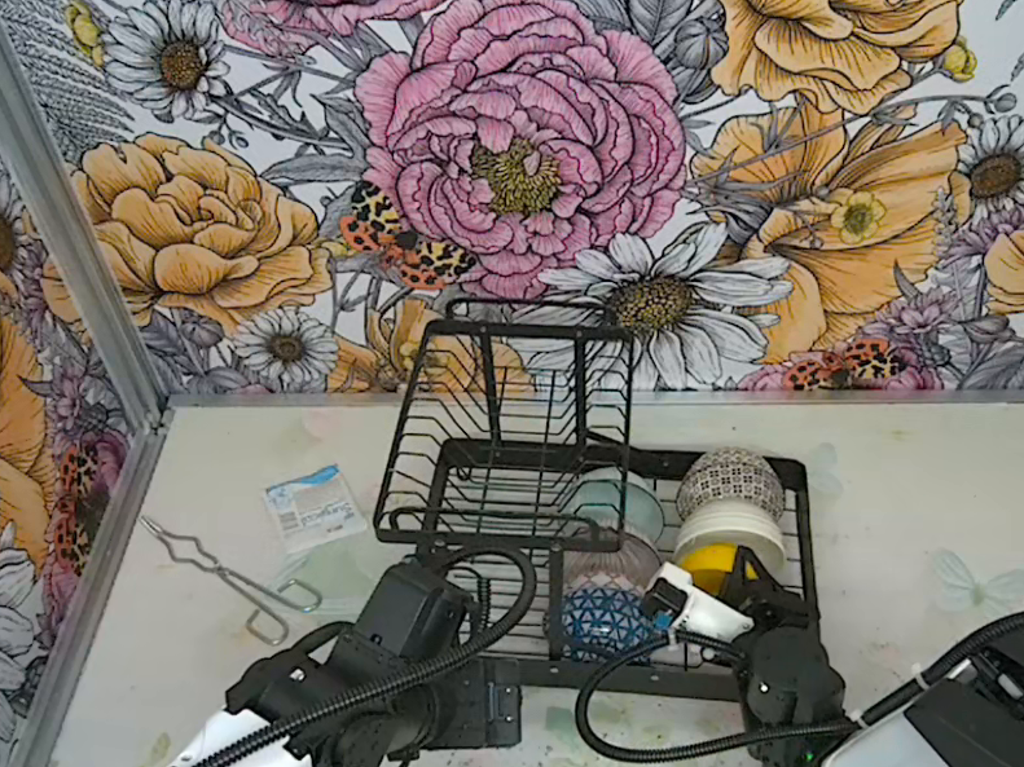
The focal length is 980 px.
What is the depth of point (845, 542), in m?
1.11
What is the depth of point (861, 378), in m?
1.27
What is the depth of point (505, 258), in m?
1.12
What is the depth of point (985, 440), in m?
1.22
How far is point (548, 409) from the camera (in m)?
0.96
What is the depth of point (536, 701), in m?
0.98
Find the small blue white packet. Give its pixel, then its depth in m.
(311, 508), 1.120 m
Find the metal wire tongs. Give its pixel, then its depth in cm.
(294, 591), 105.8 cm
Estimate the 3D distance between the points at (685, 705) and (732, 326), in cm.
48.2
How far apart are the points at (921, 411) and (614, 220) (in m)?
0.47
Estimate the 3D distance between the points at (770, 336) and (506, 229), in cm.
35.5
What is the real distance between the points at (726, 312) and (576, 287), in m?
0.18
